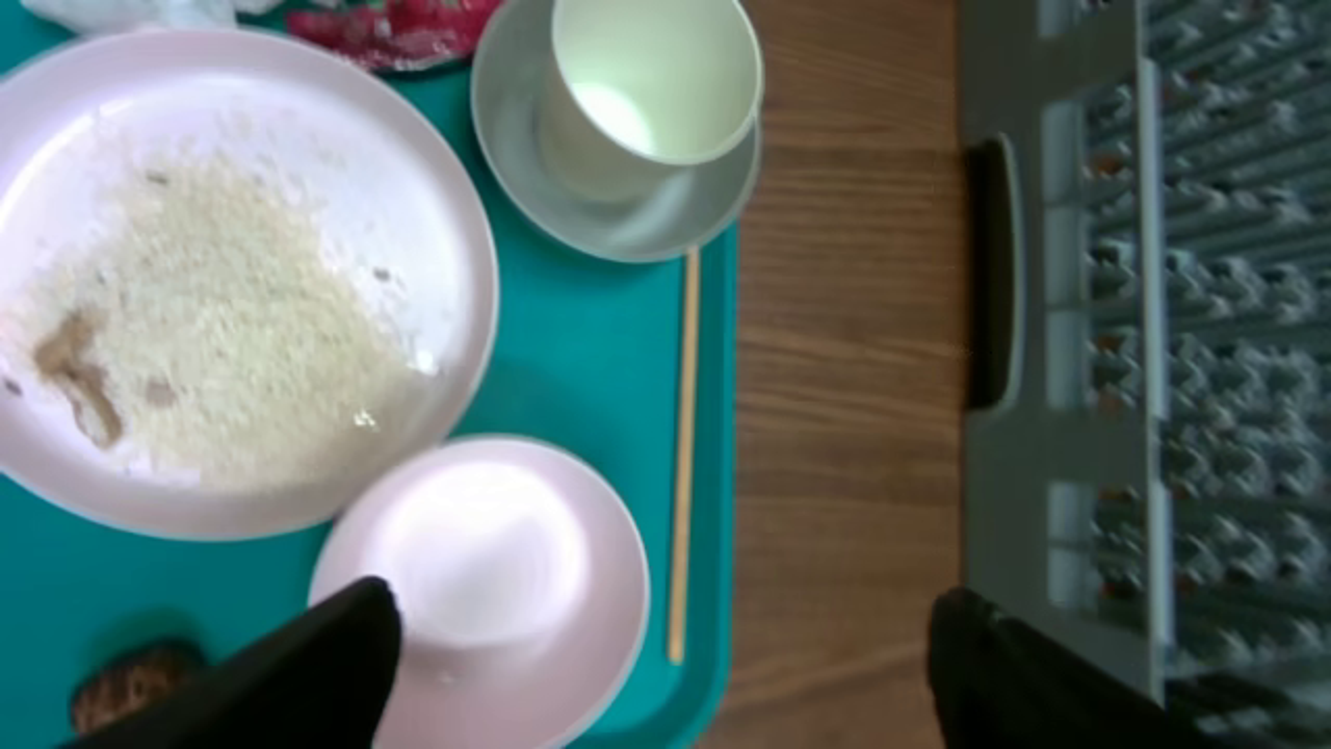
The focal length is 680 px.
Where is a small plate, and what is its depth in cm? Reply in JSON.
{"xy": [489, 583], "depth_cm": 27.4}
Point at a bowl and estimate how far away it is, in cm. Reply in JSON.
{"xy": [529, 198], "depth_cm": 26.0}
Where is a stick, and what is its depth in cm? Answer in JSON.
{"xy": [685, 450], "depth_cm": 31.8}
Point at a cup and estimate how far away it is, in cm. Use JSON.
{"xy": [649, 75], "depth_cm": 23.6}
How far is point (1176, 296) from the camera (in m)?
0.405
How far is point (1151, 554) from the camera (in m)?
0.285
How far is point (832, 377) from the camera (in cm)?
35.4
